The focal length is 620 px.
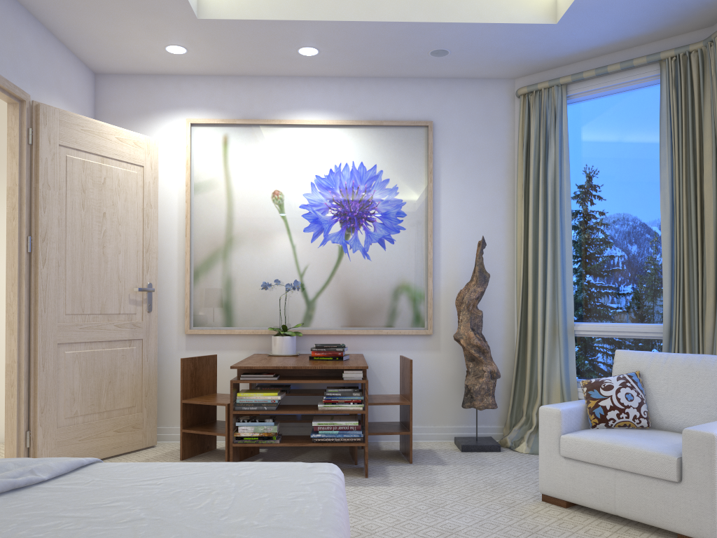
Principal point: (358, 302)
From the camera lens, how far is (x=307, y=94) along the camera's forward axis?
4.25 metres

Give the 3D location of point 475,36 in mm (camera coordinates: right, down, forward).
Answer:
(680, -1551, 3615)

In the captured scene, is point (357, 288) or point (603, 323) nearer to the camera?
point (603, 323)

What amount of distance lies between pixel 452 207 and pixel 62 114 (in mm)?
2470

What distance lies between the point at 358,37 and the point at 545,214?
1.63m

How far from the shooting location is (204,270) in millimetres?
4219

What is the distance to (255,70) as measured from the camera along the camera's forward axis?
13.6ft

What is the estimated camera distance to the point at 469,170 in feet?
14.0

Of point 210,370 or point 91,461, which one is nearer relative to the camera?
point 91,461

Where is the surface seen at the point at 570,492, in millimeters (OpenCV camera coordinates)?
(955, 859, 2797)

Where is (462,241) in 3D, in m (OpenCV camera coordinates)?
(0.72, -0.42, 4.27)

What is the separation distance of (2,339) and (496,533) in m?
3.47

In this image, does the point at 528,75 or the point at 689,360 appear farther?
the point at 528,75

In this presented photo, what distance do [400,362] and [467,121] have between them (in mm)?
1734

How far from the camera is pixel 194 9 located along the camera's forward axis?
10.9 feet

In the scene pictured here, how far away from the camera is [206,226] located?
422 cm

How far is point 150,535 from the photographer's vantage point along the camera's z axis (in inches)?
42.0

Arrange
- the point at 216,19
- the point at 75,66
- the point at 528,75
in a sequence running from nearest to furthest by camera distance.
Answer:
the point at 216,19 < the point at 75,66 < the point at 528,75

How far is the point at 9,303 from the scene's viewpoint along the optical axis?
3268mm

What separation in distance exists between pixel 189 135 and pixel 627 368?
3089 millimetres

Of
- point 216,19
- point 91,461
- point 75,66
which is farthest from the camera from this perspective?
point 75,66

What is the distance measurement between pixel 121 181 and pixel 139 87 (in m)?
0.83

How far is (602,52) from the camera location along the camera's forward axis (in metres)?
3.84
